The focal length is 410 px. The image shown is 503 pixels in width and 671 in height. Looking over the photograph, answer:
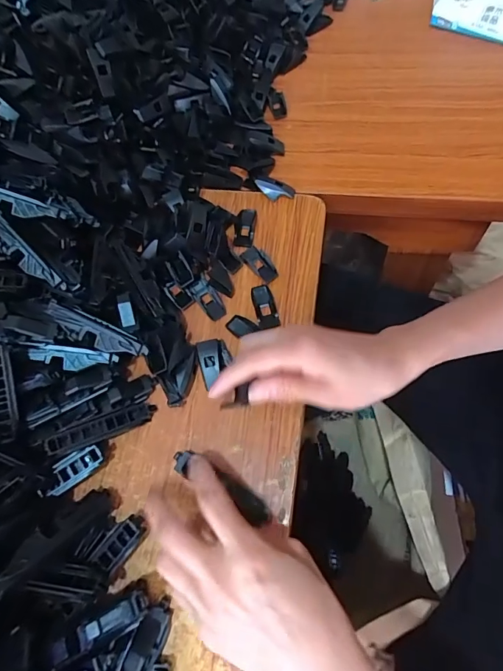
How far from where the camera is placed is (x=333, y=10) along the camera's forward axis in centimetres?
51.9

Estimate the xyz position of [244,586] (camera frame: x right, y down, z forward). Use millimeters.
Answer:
(-4, 136, 236)

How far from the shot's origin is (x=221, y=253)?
1.255 ft

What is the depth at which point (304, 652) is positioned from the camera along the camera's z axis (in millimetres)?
226

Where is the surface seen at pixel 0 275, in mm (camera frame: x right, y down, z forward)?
(-196, -48, 332)

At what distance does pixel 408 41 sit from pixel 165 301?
44.3 cm

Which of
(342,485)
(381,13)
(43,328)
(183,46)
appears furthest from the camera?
(342,485)

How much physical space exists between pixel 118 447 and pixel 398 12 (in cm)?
60.8

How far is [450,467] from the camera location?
47.0 cm

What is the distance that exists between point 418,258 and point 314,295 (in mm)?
250

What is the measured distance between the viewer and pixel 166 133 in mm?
424

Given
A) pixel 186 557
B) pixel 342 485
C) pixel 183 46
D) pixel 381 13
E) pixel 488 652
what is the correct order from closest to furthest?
pixel 186 557 < pixel 488 652 < pixel 183 46 < pixel 381 13 < pixel 342 485

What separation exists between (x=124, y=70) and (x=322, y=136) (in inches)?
8.24

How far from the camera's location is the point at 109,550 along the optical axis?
11.65 inches

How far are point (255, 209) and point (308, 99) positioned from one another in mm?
170

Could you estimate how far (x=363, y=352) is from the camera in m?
0.28

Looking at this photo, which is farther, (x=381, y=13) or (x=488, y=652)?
(x=381, y=13)

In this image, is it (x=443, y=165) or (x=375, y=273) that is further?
(x=375, y=273)

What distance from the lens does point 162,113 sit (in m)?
0.42

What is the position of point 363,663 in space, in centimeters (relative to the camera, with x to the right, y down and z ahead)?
(6.0, 17.4, 23.1)

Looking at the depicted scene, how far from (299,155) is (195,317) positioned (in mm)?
211

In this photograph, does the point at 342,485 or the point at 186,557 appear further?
the point at 342,485

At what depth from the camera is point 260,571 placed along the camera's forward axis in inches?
9.35
